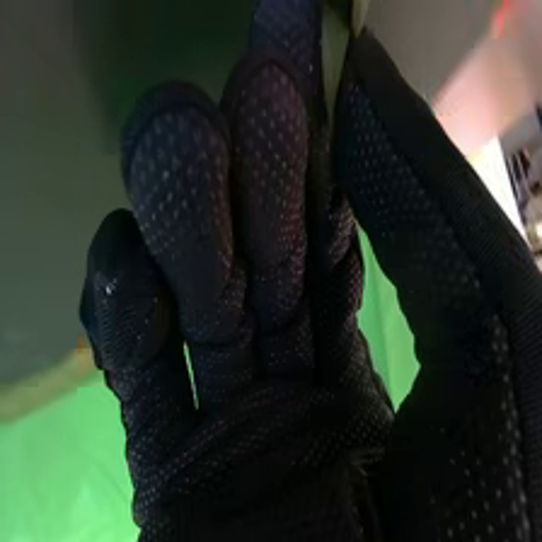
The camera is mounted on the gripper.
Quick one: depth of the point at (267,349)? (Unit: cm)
8.7 centimetres
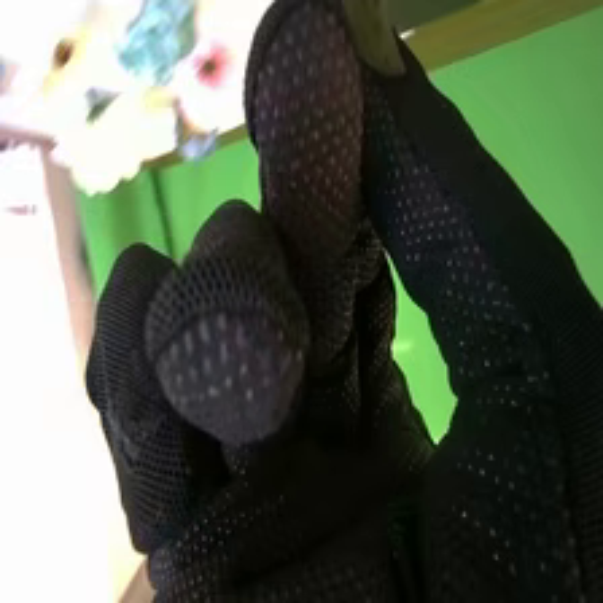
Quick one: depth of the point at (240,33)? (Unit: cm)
21.0 centimetres
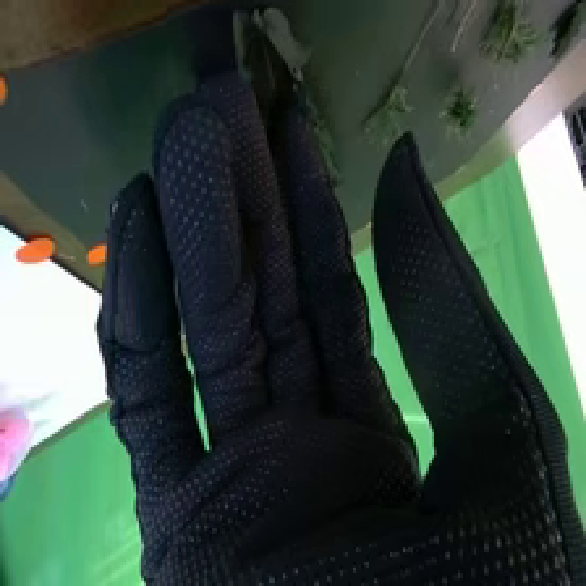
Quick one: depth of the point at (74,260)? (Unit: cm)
15.6 centimetres
